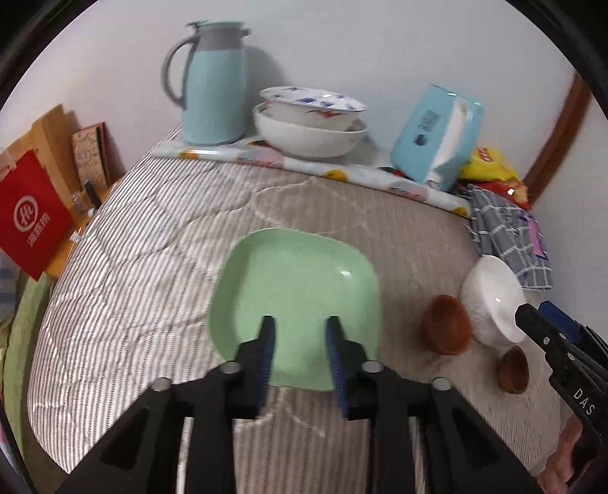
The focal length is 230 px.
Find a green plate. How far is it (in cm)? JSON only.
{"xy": [300, 278], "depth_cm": 23.1}
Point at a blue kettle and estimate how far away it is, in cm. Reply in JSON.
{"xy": [214, 81], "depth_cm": 27.2}
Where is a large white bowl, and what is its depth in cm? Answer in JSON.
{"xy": [294, 139], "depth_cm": 30.7}
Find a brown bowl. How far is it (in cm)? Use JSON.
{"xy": [446, 323], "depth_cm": 22.8}
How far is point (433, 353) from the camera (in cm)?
21.8
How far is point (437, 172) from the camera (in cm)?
34.2
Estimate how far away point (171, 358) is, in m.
0.180
